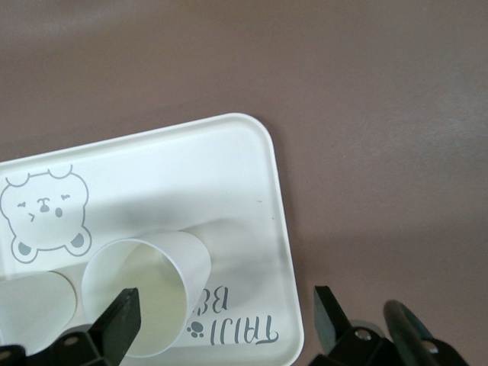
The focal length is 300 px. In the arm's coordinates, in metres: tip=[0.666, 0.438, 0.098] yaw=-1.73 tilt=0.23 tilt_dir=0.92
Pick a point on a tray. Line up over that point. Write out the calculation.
Tray: at (191, 175)
Where the gripper would land: (254, 251)
Offset right in the picture ≈ -0.055 m
Offset up in the picture ≈ 0.067 m
Picture right, in the arm's axes = (cos(yaw), sin(yaw)) = (cos(-1.73), sin(-1.73)) = (-0.159, -0.987)
Picture up, in the arm's axes = (-sin(yaw), cos(yaw)) = (0.987, -0.159)
Move = offset right × picture right + offset up × picture up = -0.055 × (-0.159, -0.987) + 0.067 × (0.987, -0.159) = (0.075, 0.044) m
Target = tip + move = (0.666, 0.438) + (0.075, 0.044) = (0.741, 0.482) m
Length of the move = √(0.075² + 0.044²) = 0.087 m
Lined up before moving (within 0.02 m)? 0.087 ≥ 0.02, so no
